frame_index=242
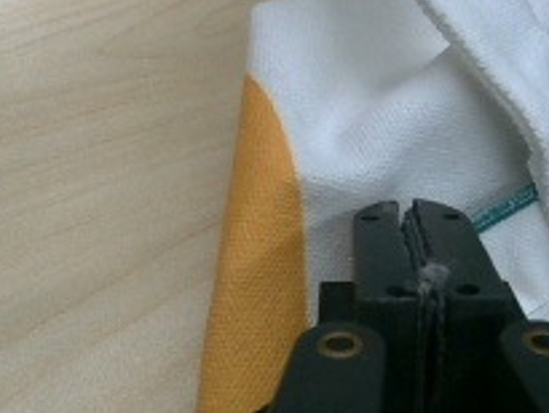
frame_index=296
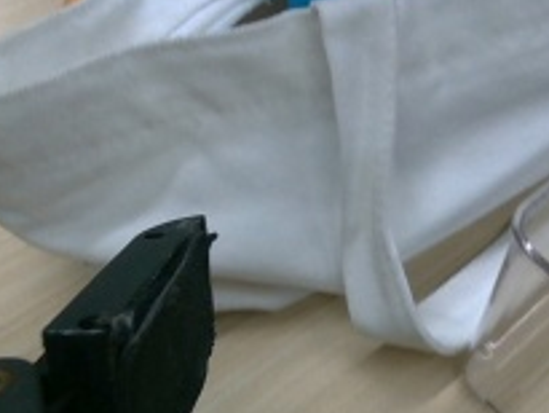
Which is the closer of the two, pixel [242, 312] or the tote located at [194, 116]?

The tote located at [194, 116].

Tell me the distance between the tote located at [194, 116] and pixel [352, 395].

0.098 meters.

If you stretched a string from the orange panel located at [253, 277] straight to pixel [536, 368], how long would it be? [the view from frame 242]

0.053 meters.

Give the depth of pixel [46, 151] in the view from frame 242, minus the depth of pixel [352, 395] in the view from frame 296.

-0.037 meters.

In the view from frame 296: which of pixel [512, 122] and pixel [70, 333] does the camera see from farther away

Pixel [512, 122].

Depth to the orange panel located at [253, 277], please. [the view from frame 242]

0.101 meters.

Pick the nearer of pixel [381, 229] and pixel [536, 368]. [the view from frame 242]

Pixel [536, 368].

